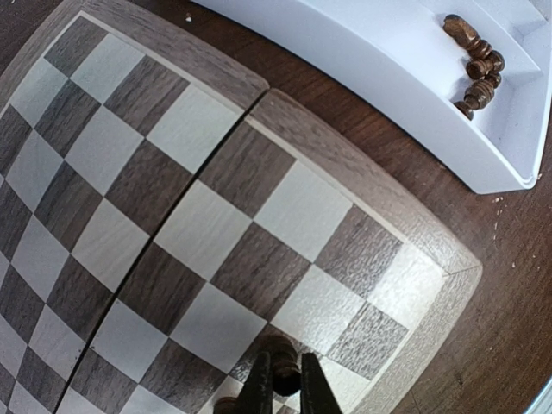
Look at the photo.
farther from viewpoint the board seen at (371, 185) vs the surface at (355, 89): surface at (355, 89)
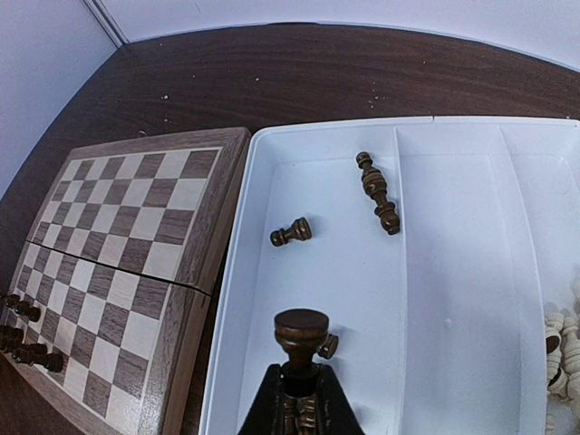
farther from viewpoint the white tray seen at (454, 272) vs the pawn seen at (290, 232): pawn
